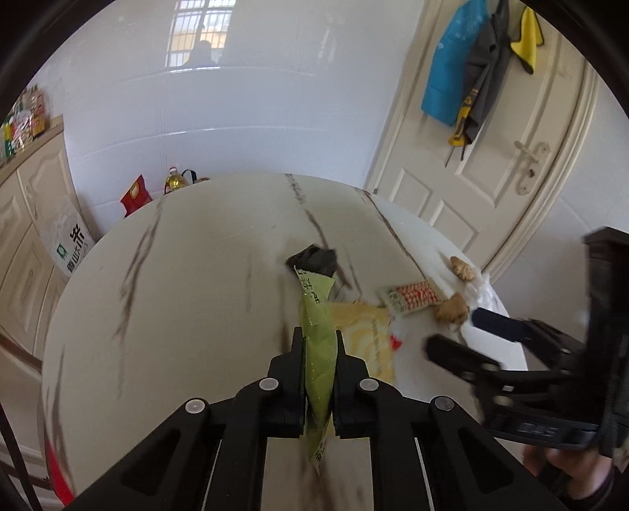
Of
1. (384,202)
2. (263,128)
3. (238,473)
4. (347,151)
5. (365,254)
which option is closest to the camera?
(238,473)

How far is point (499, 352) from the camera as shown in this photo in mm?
247

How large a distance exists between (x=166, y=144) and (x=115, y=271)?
3.143ft

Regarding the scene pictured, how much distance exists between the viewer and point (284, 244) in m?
0.308

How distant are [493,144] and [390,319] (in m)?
1.006

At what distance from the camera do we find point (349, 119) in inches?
45.99

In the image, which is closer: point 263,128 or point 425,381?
point 425,381

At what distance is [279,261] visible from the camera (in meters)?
0.287

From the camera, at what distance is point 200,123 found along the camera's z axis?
0.867 m

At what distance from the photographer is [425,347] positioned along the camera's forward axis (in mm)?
237

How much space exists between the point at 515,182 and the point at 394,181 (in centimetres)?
74.1

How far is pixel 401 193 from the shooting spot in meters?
1.317

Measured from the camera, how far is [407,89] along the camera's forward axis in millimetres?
1038

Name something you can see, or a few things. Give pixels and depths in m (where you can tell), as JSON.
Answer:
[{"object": "crumpled black wrapper", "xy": [314, 261], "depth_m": 0.272}, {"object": "green wrapper", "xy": [317, 337]}, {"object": "tabletop", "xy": [188, 283], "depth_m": 0.241}, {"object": "red-and-white checked paper packet", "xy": [411, 295], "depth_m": 0.283}, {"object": "flat yellow packet", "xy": [365, 334], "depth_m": 0.228}]

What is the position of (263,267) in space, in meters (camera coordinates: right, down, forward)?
(-0.061, -0.008, 0.276)

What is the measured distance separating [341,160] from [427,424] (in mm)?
1490

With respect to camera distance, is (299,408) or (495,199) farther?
(495,199)

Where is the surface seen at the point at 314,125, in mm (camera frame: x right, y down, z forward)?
(-19, -767, 1127)
